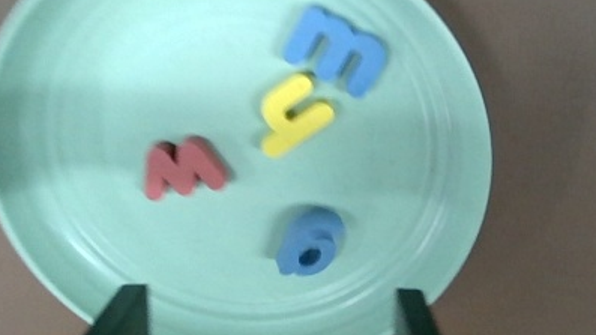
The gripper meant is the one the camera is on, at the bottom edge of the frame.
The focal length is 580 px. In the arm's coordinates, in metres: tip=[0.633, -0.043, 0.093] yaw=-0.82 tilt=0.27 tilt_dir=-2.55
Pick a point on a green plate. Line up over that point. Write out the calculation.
Green plate: pixel (50, 44)
Where the gripper would land: (292, 179)
Gap right in the image ≈ -0.092 m
Gap up in the image ≈ 0.063 m
Image right, in the arm's axes = (cos(yaw), sin(yaw)) = (cos(-0.82), sin(-0.82)) = (0.682, -0.731)
Image up, in the arm's axes = (-sin(yaw), cos(yaw)) = (0.731, 0.682)
Move = gap right · image right + gap up · image up = -0.092 · (0.682, -0.731) + 0.063 · (0.731, 0.682) = (-0.017, 0.110) m
New position = tip + move = (0.633, -0.043) + (-0.017, 0.110) = (0.616, 0.067) m
Distance to move = √((-0.017)² + 0.110²) = 0.111 m
Lined up already (within 0.02 m)? 0.111 ≥ 0.02, so no
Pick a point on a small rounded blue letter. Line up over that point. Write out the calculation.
Small rounded blue letter: pixel (310, 239)
Where the gripper would land: (292, 179)
Gap right in the image ≈ 0.007 m
Gap up in the image ≈ -0.026 m
Image right, in the arm's axes = (cos(yaw), sin(yaw)) = (cos(-0.82), sin(-0.82)) = (0.682, -0.731)
Image up, in the arm's axes = (-sin(yaw), cos(yaw)) = (0.731, 0.682)
Move = gap right · image right + gap up · image up = 0.007 · (0.682, -0.731) + (-0.026) · (0.731, 0.682) = (-0.014, -0.023) m
New position = tip + move = (0.633, -0.043) + (-0.014, -0.023) = (0.619, -0.066) m
Distance to move = √((-0.014)² + (-0.023)²) = 0.027 m
Lined up already (within 0.02 m)? 0.027 ≥ 0.02, so no
